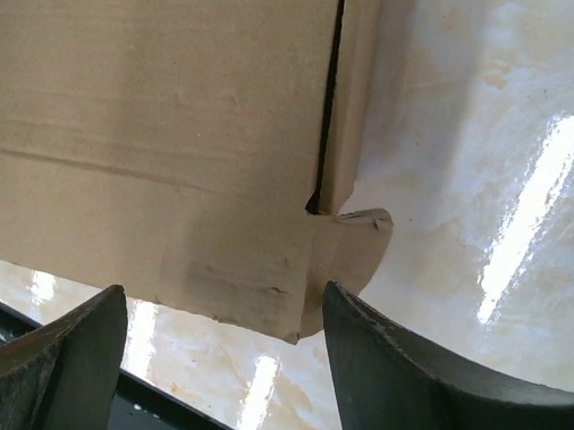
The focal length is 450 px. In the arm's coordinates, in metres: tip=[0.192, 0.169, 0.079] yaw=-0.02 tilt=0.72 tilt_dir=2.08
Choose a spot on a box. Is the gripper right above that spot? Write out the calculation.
Box: at (148, 118)
Where the gripper would land: (236, 284)
Offset right in the image ≈ -0.034 m
Offset up in the image ≈ 0.055 m
Image right, in the arm's axes = (cos(yaw), sin(yaw)) = (cos(-0.02), sin(-0.02)) = (1.000, -0.020)
Image up, in the arm's axes = (-sin(yaw), cos(yaw)) = (0.020, 1.000)
Move = offset right * image right + offset up * image up = -0.034 * (1.000, -0.020) + 0.055 * (0.020, 1.000) = (-0.033, 0.056) m
Goal = tip + move = (0.192, 0.169) + (-0.033, 0.056) = (0.159, 0.225) m
Distance to move = sqrt((-0.033)^2 + 0.056^2) = 0.065 m
Lined up (within 0.02 m)? 0.065 >= 0.02, so no
